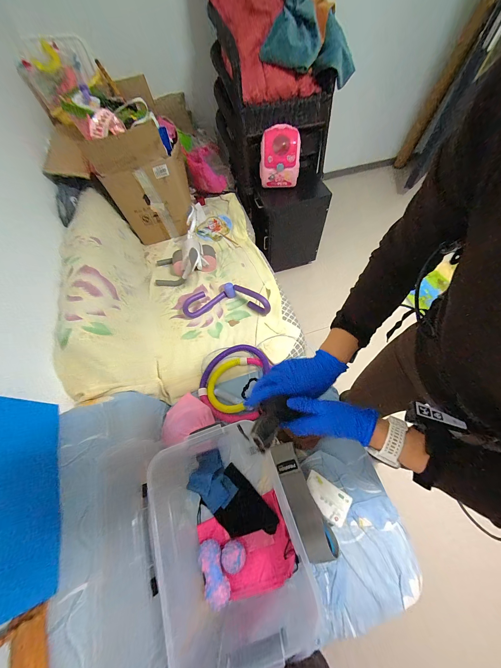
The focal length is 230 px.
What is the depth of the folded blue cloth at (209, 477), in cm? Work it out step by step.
Edge pixels: (199, 456), (224, 509)
True span ≈ 19.9 cm
Span in the image = √((224 - 199)² + (509 - 456)²) = 59 px
Distance = focal length · true span / span in the image = 230 · 19.9 / 59 = 77.6 cm
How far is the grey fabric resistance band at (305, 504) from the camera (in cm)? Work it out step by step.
Edge pixels: (283, 443), (327, 562)
True span ≈ 40.6 cm
Span in the image = √((327 - 283)² + (562 - 443)²) = 127 px
Distance = focal length · true span / span in the image = 230 · 40.6 / 127 = 73.5 cm
